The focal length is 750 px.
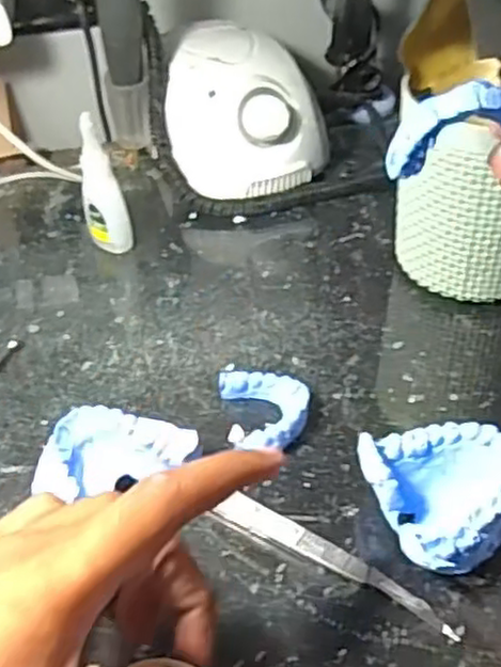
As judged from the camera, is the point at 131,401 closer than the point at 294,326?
Yes

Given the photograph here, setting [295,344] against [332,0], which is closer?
[295,344]

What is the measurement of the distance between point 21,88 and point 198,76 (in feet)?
0.556

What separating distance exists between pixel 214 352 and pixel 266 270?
3.07 inches

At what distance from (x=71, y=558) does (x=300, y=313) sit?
0.810 feet

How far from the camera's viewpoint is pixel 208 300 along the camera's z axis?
444 millimetres

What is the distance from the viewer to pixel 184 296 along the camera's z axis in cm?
44.8

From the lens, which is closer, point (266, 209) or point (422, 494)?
point (422, 494)

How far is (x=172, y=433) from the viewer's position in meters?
0.338

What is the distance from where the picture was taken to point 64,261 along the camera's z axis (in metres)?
0.482

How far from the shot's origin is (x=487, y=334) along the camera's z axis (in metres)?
0.412

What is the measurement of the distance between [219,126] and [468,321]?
20.6cm

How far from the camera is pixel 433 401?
374 mm

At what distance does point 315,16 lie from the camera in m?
0.568

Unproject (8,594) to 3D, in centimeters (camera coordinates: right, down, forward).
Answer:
(-6.7, 7.2, 20.2)

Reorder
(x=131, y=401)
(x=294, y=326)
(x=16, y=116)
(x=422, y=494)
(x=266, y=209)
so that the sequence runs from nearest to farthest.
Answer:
(x=422, y=494) < (x=131, y=401) < (x=294, y=326) < (x=266, y=209) < (x=16, y=116)

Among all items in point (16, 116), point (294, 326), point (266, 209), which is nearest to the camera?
point (294, 326)

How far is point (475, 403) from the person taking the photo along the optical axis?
37.1 cm

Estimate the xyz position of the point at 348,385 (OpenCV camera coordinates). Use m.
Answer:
(0.051, 0.027, 0.386)

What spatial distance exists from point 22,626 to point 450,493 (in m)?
0.190

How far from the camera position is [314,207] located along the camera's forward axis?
50.9 cm

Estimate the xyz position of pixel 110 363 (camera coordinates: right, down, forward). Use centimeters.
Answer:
(-7.7, 1.7, 40.8)

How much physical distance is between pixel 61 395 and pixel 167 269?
11.7cm
